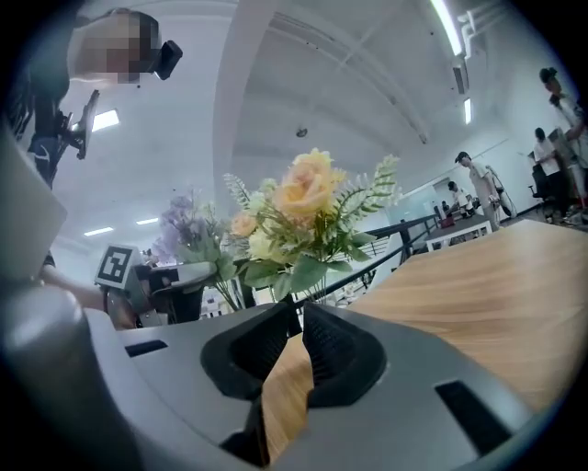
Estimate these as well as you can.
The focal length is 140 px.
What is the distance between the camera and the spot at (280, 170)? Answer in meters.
3.811 meters
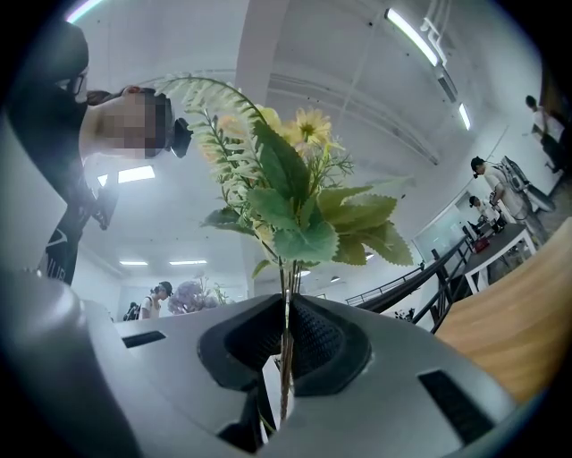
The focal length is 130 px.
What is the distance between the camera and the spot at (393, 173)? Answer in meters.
3.053 meters
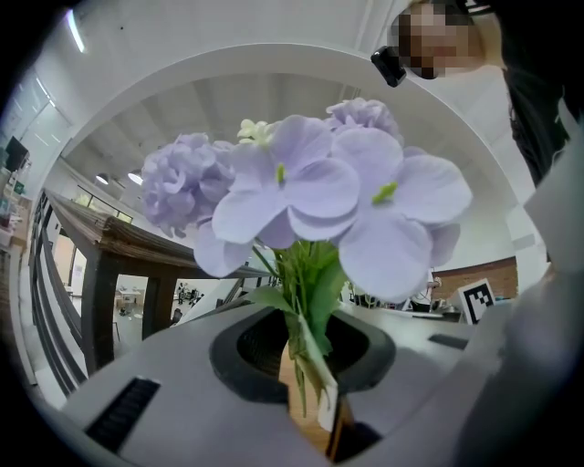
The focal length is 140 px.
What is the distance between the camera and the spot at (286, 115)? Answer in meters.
1.983 meters
